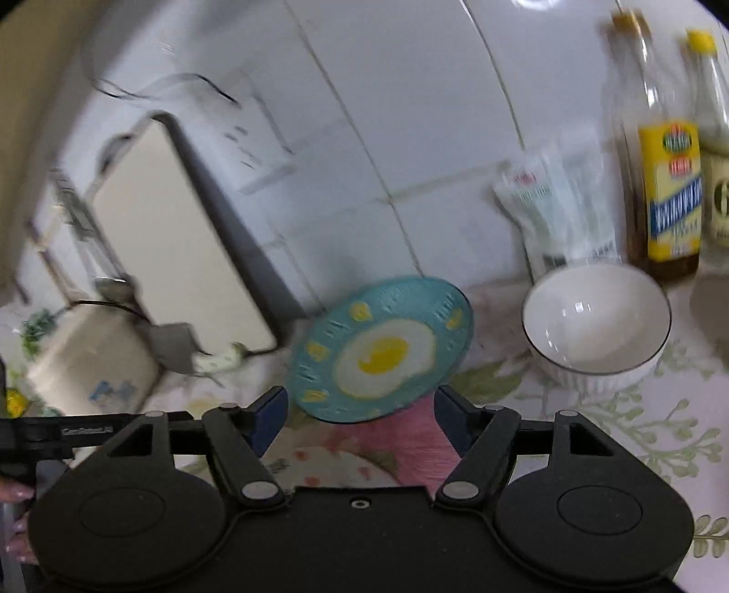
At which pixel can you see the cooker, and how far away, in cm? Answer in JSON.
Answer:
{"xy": [91, 365], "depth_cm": 44.3}

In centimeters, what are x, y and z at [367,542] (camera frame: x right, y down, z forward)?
(0.1, 3.6, 4.6)

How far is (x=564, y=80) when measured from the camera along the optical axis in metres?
0.212

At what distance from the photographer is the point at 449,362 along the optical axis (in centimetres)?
28.3

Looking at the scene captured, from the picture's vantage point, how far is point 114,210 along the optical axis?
0.416 meters

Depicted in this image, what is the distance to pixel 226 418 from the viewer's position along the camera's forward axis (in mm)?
89

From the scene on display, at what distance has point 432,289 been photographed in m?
0.373

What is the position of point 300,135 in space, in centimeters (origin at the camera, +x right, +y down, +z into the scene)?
(-6.3, -19.2, 31.9)

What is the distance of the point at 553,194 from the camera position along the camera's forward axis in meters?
0.259

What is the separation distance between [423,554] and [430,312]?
333 mm

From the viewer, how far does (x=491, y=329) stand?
32.1 centimetres

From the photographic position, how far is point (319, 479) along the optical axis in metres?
0.237

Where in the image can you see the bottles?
[670,183]

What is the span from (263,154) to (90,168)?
0.357m

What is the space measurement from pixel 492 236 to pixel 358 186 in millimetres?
153

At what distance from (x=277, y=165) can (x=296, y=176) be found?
25mm

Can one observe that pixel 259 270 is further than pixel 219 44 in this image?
Yes

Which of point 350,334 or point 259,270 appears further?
point 259,270
